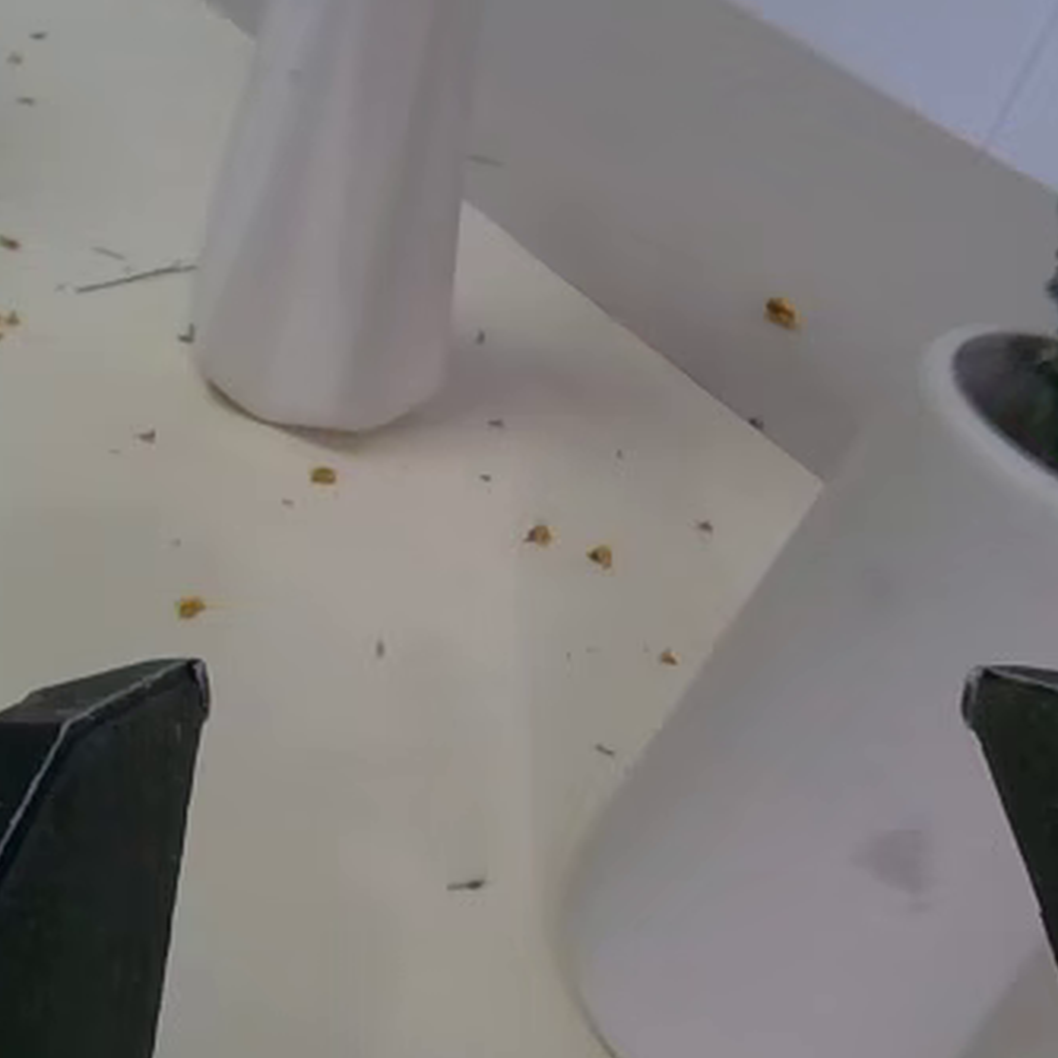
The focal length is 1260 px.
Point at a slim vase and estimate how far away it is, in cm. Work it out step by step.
Pixel: (324, 299)
Edge pixels: (239, 126), (460, 145)
Apparent size = √((460 - 239)² + (145 - 126)²) = 222 px
True size ≈ 5.7 cm
Depth = focal length · true size / apparent size = 1260 · 5.7 / 222 = 32.4 cm
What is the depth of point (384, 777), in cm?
27.9
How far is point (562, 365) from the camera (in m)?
0.435
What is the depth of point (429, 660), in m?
0.311
